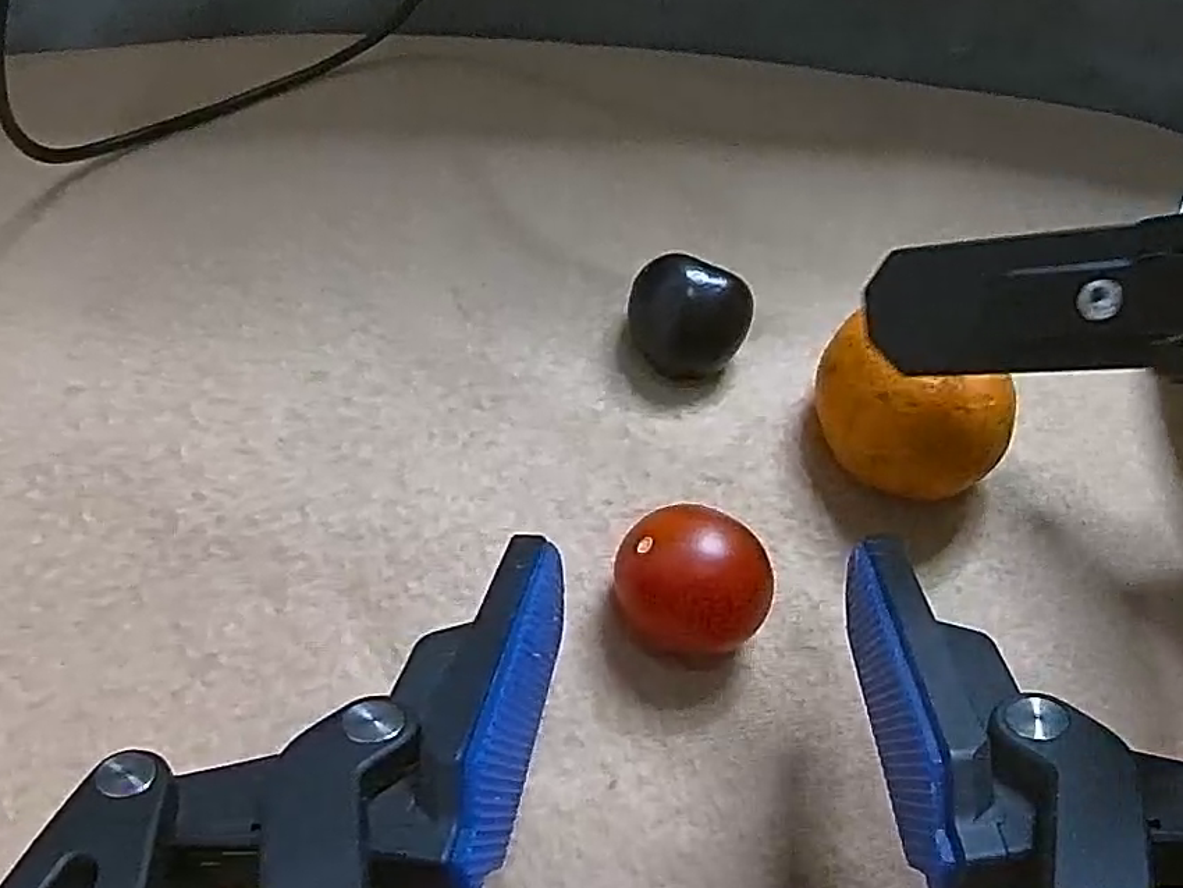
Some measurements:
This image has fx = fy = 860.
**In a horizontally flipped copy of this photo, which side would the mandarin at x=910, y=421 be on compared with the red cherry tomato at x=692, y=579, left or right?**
Left.

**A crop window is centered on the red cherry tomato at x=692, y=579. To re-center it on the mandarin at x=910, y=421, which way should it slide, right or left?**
Right.

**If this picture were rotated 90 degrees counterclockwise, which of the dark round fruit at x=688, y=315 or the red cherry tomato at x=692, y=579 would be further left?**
The dark round fruit.

